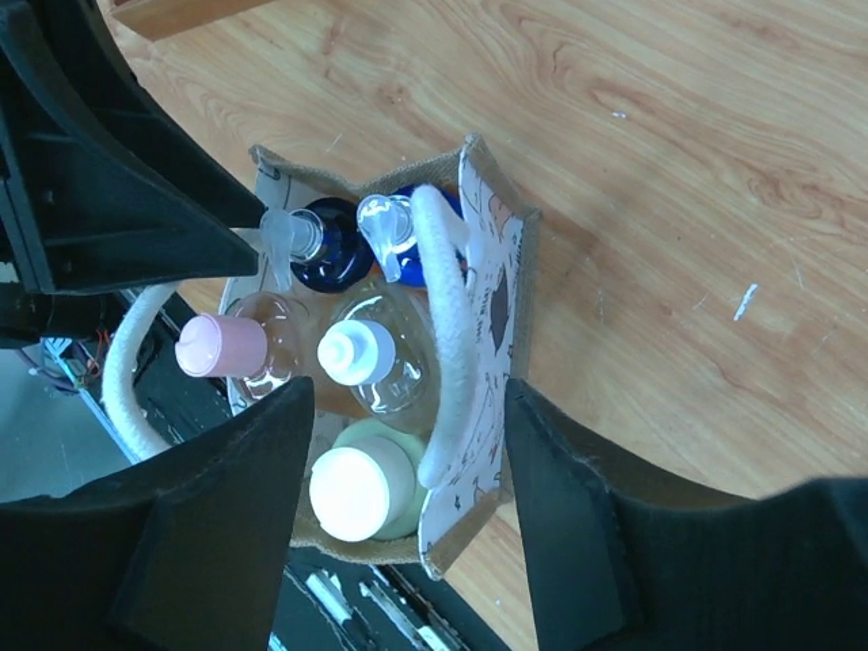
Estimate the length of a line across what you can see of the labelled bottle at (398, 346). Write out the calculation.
Real span ≈ 5.9 cm
Opposite edges: (364, 405), (422, 306)
Span in pixels = sqrt((422 - 364)^2 + (405 - 306)^2) = 115 px
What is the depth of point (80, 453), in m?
0.57
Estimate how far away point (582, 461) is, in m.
0.09
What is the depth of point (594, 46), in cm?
38.4
